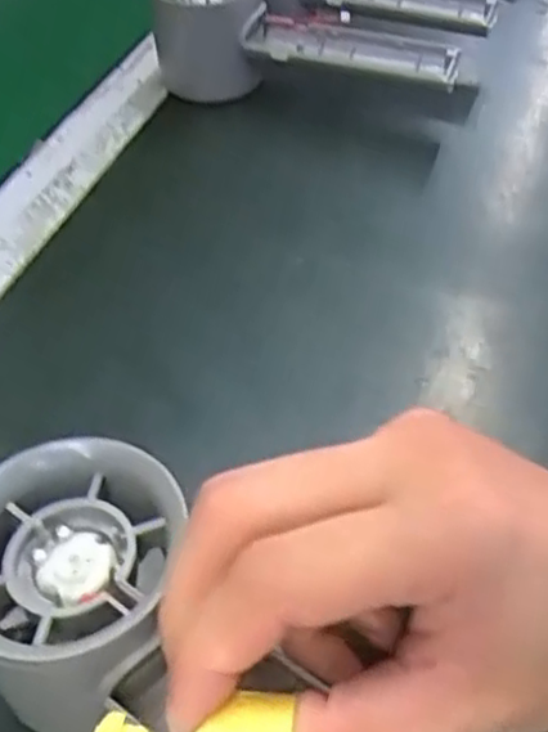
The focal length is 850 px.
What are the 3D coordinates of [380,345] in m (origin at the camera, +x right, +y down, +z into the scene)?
(0.041, -0.008, 0.324)

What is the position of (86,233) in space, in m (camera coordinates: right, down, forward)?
(-0.081, -0.058, 0.369)

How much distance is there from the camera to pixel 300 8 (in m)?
0.449

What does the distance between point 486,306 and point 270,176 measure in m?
0.117

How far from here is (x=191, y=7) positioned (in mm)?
395

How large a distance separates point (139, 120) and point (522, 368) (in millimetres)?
234

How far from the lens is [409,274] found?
1.116 ft

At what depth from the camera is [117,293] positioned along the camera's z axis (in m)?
0.346

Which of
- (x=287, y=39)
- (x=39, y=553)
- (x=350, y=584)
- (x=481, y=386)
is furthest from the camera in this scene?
(x=287, y=39)

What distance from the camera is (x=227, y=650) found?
0.172m

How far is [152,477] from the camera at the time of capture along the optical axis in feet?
0.733

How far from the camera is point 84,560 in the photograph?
0.715 ft

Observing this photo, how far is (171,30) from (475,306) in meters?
0.209

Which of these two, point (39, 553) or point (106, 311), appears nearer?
point (39, 553)

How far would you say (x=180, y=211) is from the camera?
0.372 meters

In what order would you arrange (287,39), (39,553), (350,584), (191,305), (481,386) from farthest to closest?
(287,39) > (191,305) > (481,386) > (39,553) > (350,584)

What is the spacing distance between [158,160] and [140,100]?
53 millimetres

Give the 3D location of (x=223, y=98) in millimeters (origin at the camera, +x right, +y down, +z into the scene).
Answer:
(-26, -139, 432)

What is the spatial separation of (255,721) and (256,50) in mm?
322

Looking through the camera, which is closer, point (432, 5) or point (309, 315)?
point (309, 315)

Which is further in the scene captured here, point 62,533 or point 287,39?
point 287,39

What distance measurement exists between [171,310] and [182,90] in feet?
0.508

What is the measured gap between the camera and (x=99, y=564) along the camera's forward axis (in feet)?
0.715
